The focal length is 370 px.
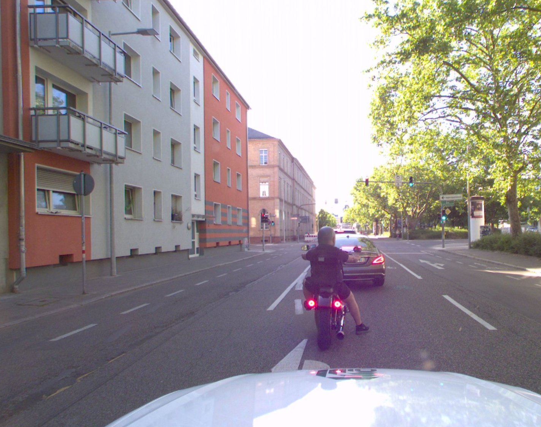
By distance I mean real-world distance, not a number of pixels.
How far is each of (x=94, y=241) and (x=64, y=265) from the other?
1.26m

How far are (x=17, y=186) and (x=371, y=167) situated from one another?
220 feet

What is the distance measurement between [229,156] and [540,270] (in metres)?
21.6

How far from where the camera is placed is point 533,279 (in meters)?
9.84

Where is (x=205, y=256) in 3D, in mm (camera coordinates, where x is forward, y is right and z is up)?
(23667, -3703, -2645)

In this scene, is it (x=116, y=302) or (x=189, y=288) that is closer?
(x=116, y=302)

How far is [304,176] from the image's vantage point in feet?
250

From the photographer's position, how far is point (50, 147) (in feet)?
37.8

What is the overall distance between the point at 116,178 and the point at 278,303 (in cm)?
965

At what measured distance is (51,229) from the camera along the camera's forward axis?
1211cm

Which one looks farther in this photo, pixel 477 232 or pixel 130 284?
pixel 477 232

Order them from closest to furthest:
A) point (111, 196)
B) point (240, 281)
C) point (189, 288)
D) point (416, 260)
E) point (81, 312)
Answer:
point (81, 312), point (189, 288), point (240, 281), point (111, 196), point (416, 260)

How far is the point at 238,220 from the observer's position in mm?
30757

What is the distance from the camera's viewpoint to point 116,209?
49.5 feet

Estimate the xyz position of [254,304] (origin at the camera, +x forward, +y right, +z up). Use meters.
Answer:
(8.04, -0.26, -1.93)

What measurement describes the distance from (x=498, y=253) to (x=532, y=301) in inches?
546

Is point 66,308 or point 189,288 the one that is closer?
point 66,308

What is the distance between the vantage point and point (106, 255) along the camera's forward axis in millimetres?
14410

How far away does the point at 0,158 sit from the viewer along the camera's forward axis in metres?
10.9

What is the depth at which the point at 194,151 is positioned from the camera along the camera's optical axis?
22.4 metres

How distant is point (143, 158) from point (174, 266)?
4774 millimetres

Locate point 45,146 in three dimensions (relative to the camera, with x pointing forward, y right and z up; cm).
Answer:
(1149, -586, 177)

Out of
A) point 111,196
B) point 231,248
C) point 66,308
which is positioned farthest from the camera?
point 231,248
